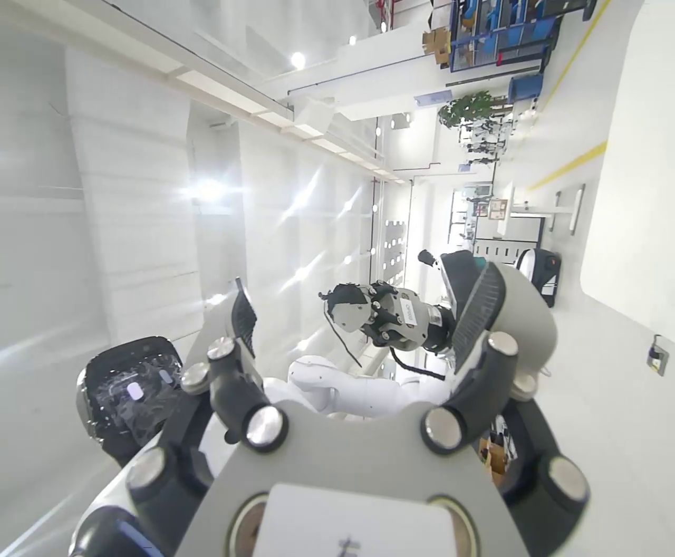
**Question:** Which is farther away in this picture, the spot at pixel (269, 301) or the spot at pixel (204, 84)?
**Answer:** The spot at pixel (269, 301).

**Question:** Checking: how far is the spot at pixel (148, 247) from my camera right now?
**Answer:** 14.0 feet.

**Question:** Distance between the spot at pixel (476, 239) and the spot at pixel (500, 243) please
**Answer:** 1.1 feet.

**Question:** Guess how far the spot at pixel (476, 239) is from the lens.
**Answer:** 11.3 feet.

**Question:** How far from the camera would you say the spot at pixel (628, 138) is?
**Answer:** 1.4 feet.

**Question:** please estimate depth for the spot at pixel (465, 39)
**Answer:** 11.8 feet.

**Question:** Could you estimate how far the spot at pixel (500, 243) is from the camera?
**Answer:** 11.0 feet.

